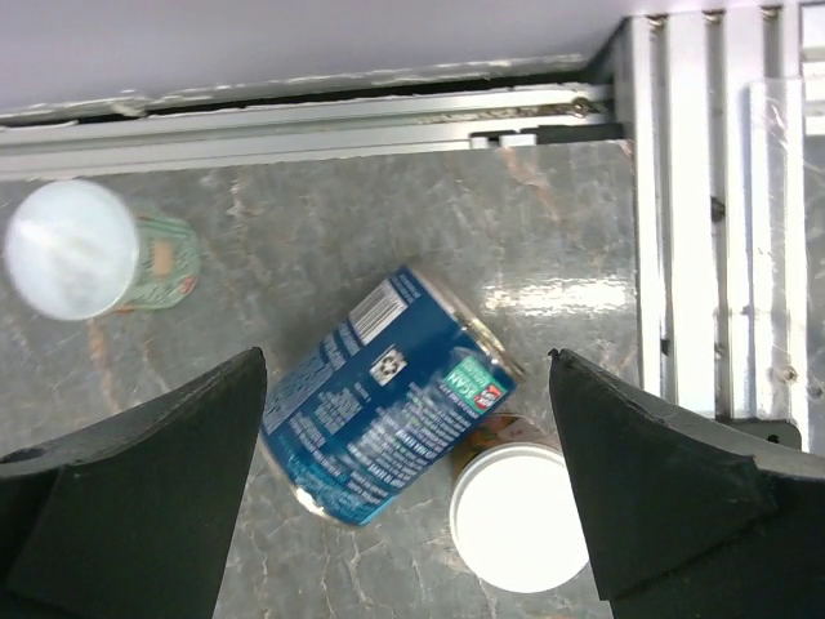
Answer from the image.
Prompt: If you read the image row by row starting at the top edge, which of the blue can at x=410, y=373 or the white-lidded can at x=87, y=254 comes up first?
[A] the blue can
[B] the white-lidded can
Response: [B] the white-lidded can

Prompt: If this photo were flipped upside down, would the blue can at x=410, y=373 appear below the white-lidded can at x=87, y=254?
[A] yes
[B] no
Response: [B] no

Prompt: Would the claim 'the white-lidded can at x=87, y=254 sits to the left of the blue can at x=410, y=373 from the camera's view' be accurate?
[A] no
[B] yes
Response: [B] yes

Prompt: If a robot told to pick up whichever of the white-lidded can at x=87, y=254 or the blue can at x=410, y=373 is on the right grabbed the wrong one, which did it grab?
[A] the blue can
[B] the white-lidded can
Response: [B] the white-lidded can

